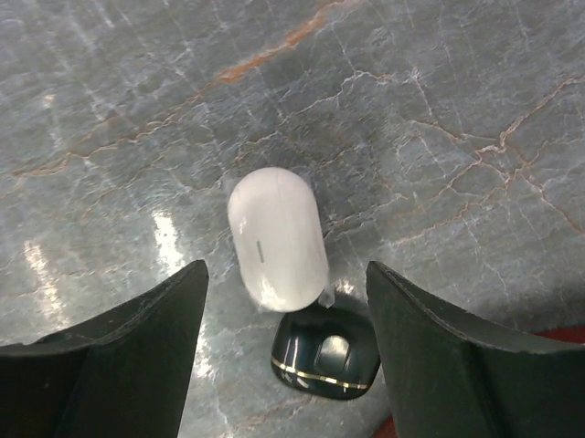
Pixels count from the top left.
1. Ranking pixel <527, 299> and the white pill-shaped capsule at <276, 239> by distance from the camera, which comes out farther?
pixel <527, 299>
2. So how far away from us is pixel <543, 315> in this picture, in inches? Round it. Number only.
7
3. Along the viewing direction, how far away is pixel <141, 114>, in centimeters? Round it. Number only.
17
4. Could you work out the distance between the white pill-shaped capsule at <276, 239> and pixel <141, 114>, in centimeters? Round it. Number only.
9
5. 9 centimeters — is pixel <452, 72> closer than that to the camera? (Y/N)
N.
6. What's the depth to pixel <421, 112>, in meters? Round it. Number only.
0.17
